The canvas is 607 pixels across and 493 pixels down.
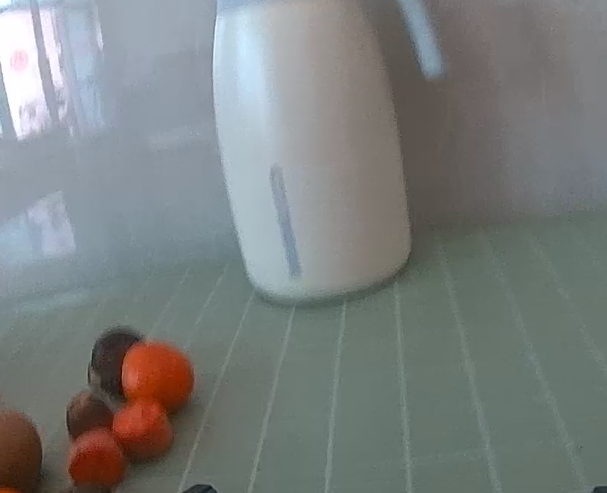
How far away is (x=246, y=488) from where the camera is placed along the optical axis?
0.247 meters

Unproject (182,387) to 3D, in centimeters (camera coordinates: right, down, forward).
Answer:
(-7.1, 7.8, 31.0)

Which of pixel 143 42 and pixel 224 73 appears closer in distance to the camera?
pixel 224 73

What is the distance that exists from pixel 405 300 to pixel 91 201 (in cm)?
35.6

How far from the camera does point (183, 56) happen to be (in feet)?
1.638

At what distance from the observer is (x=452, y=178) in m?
0.497

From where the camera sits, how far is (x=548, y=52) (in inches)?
17.48

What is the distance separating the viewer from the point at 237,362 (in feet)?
1.178

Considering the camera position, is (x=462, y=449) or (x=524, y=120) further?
(x=524, y=120)

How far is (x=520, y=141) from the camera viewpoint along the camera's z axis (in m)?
0.475

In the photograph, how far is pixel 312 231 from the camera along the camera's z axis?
1.268ft

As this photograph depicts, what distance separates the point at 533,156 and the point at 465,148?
2.47 inches

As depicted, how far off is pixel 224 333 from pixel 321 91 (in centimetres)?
18.1

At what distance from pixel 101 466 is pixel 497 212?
399 mm

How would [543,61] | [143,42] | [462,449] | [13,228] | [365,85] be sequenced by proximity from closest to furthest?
[462,449], [365,85], [543,61], [143,42], [13,228]

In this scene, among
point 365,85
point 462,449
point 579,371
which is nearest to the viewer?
point 462,449

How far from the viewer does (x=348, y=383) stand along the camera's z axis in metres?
0.311

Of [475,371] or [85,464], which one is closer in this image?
[85,464]

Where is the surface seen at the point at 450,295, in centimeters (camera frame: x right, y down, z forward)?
(10.2, 3.3, 38.1)

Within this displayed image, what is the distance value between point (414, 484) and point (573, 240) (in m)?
0.287

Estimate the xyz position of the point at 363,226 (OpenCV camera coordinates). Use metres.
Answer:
(0.042, -0.014, 0.393)

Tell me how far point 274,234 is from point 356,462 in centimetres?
18.8

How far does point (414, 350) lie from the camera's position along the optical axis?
1.075 ft
